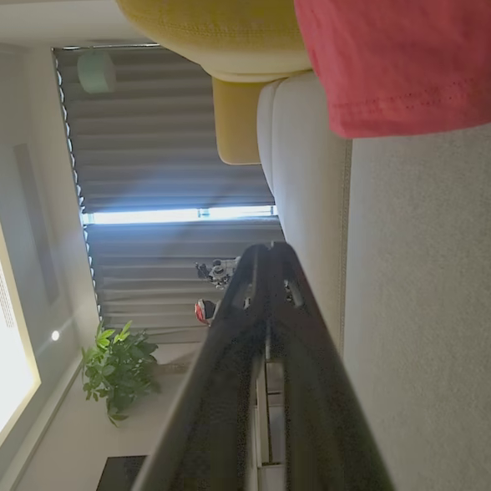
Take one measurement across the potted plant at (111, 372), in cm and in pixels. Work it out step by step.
True span ≈ 66.2 cm
Endpoints: (87, 394), (148, 341)
Apparent span = √((148 − 87)² + (394 − 341)²) = 81 px
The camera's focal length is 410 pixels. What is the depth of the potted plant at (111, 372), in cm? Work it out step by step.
Depth = focal length × true span / apparent span = 410 × 66.2 / 81 = 335.1 cm
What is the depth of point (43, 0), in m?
1.724
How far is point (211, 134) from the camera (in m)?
3.935
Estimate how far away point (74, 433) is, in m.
3.256
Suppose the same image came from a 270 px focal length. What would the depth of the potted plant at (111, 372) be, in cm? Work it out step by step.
Depth = focal length × true span / apparent span = 270 × 66.2 / 81 = 220.7 cm
